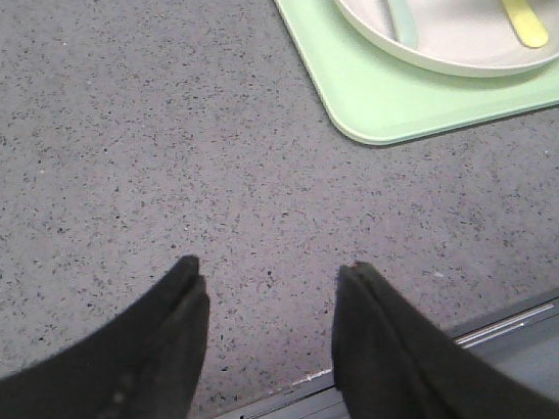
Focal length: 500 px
farther from lens, the plate at (456, 53) or the spot at pixel (248, 242):
plate at (456, 53)
farther object (the spot at pixel (58, 1) | the spot at pixel (59, 328)):
spot at pixel (58, 1)
camera depth of the spot at pixel (249, 367) (cm):
28
